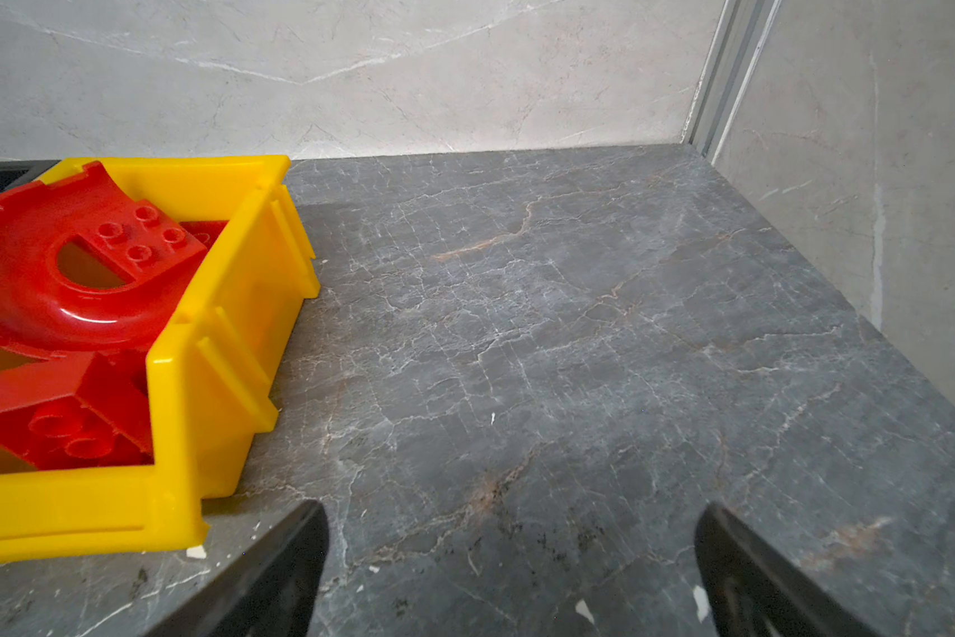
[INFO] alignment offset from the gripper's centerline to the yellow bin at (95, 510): Left by 14.7 cm and down by 3.3 cm.
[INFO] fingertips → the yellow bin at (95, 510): 15.3 cm.
